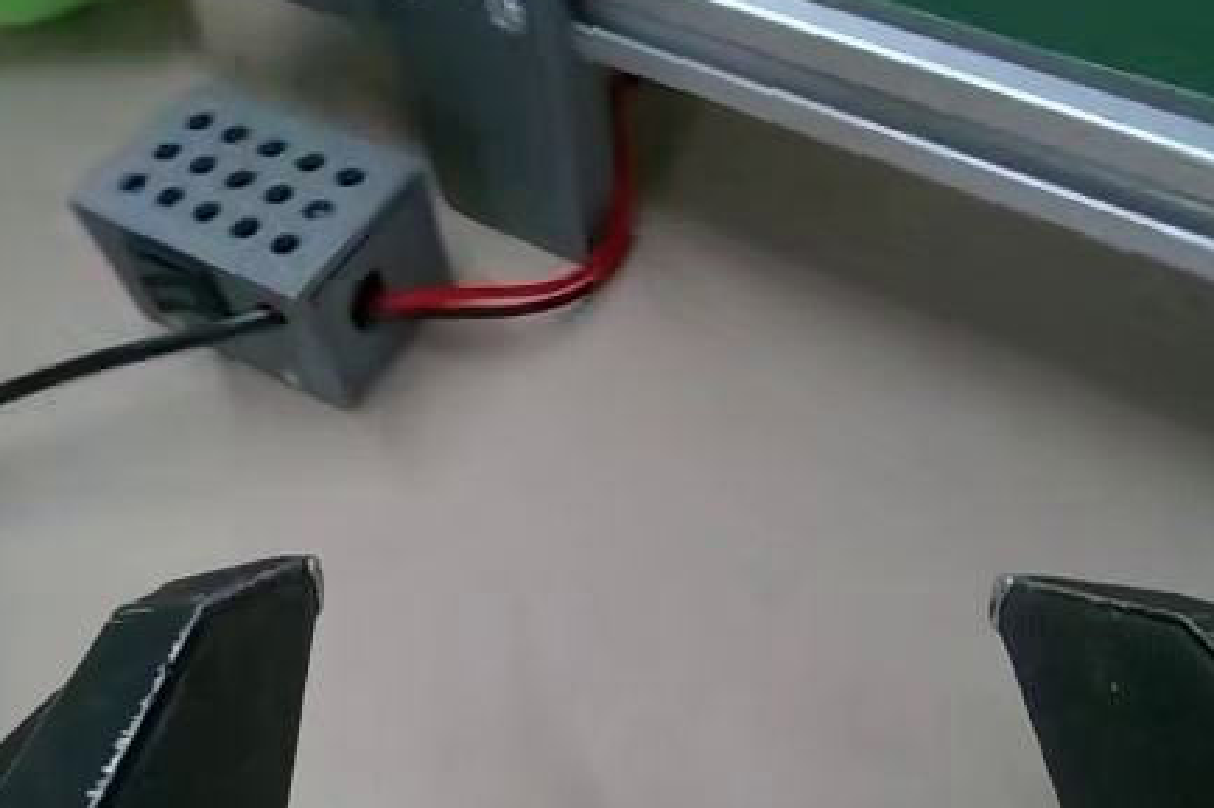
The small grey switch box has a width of 43 mm.
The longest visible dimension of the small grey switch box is 61 mm.
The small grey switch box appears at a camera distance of 209 mm.
